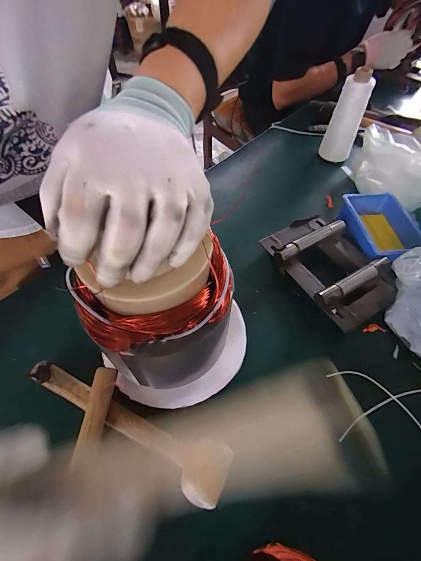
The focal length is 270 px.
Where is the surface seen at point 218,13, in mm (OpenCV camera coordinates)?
(7, -250, 258)

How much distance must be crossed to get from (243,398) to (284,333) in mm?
164

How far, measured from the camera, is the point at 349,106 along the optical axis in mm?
564

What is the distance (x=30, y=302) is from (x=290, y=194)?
65.7cm

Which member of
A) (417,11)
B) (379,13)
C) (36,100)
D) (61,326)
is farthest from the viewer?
(379,13)

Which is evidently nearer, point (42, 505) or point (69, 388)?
point (42, 505)

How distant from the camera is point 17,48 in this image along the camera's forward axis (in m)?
0.173

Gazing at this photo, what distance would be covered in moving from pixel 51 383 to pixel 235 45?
1.399 ft

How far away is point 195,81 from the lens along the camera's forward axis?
9.18 inches

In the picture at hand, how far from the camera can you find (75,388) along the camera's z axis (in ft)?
1.099

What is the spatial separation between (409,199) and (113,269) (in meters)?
0.591

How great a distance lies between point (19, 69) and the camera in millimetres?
183

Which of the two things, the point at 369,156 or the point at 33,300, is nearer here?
the point at 33,300

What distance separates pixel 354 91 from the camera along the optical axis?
1.782 ft

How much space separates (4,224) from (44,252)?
88mm

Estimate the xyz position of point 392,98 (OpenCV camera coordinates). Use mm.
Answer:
(547, -546, 830)

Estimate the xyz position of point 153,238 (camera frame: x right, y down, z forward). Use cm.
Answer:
(-3.4, -2.4, 16.1)

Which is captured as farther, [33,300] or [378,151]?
[378,151]

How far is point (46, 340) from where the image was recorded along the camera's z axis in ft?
1.548

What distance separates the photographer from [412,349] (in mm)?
383

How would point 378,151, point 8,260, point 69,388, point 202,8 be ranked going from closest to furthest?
point 202,8 → point 69,388 → point 8,260 → point 378,151

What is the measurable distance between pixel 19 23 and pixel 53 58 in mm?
27

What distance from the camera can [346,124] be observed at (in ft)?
1.916
